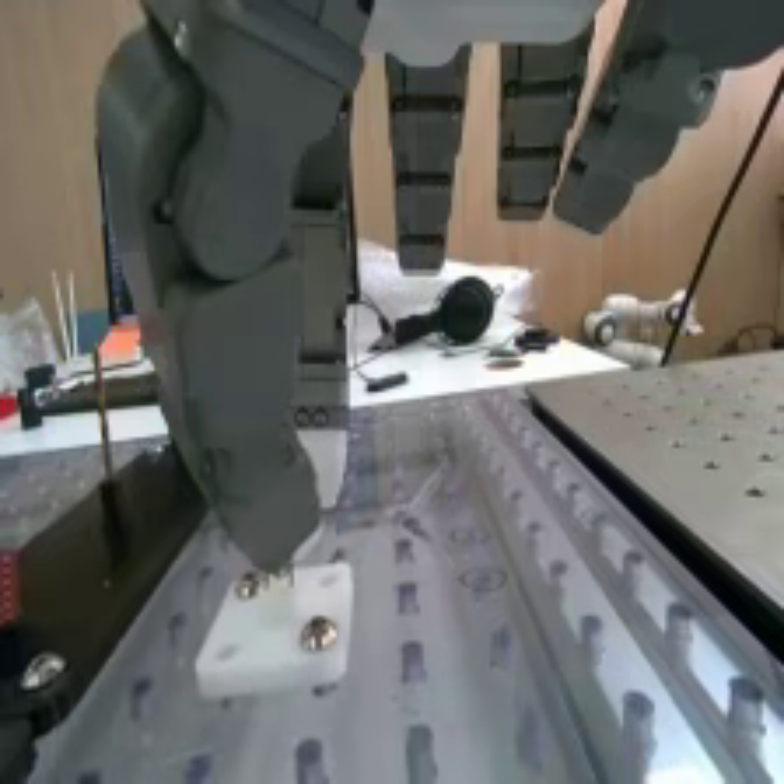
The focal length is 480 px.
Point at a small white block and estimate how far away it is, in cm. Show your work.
Pixel: (271, 652)
Endpoints: (206, 639), (349, 622)
Apparent span = √((349 − 206)² + (639 − 622)²) = 144 px
Physical span ≈ 4.0 cm
Depth = focal length × physical span / apparent span = 480 × 4.0 / 144 = 13.3 cm
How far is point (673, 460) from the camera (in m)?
0.22
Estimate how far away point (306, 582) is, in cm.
15.2
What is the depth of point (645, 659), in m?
0.12
